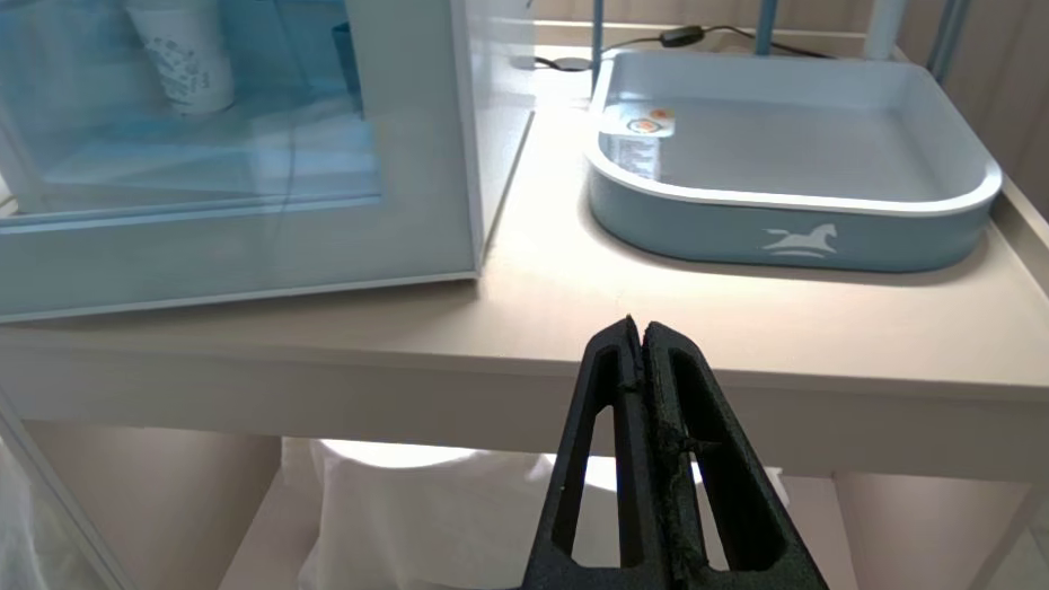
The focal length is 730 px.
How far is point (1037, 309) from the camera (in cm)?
53.4
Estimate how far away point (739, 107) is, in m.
0.804
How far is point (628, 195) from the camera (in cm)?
57.4
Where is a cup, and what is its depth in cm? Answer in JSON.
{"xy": [174, 15], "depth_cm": 59.5}
